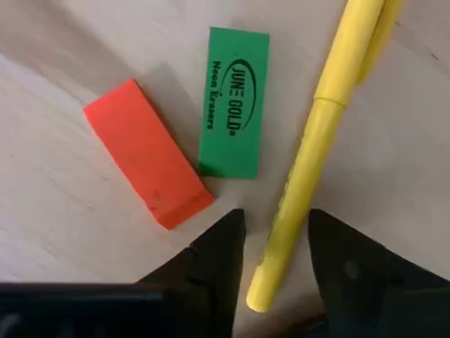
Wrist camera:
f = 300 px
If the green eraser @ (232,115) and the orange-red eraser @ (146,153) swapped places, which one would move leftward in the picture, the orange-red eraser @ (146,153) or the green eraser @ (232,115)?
The green eraser
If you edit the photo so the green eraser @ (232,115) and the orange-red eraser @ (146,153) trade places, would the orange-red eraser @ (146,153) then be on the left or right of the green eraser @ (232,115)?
Right
